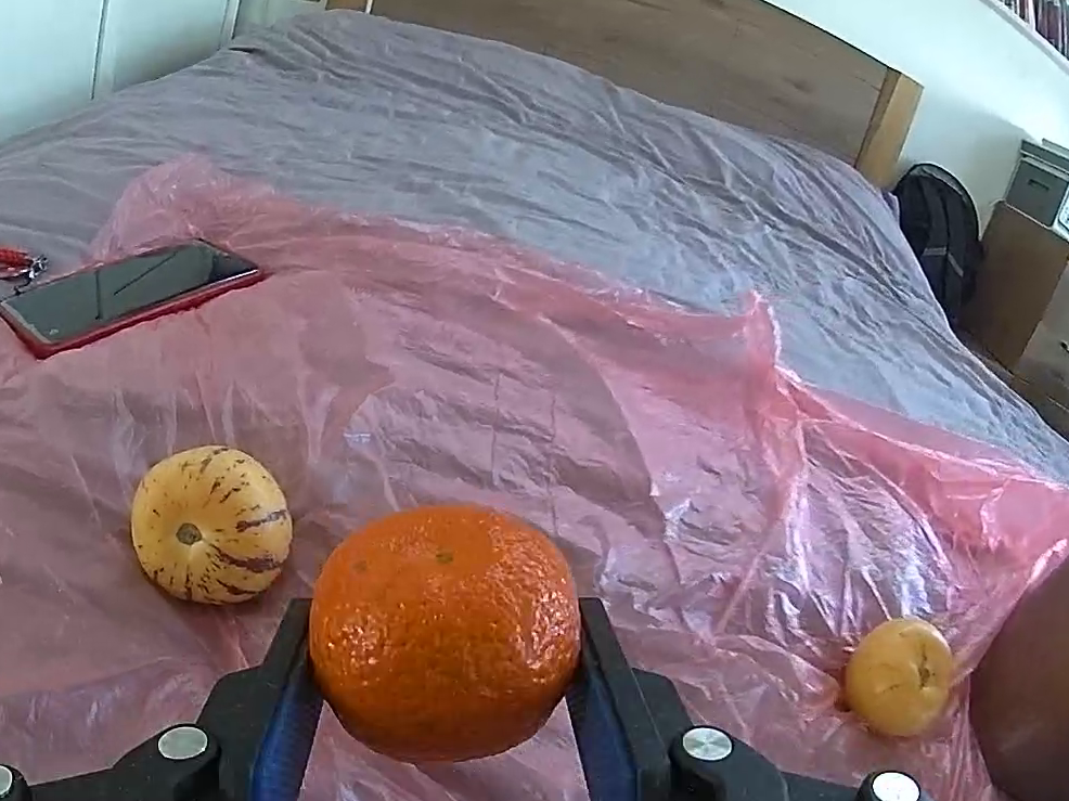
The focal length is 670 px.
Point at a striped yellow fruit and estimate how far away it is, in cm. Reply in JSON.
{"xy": [209, 525], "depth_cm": 19.8}
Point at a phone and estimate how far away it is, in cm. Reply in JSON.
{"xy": [128, 295], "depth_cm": 34.7}
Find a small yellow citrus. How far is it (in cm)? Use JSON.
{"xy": [900, 676], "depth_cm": 20.7}
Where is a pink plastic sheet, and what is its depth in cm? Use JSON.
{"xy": [545, 365], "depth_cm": 32.6}
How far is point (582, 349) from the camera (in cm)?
33.9
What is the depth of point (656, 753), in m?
0.07
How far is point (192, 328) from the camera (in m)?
0.31
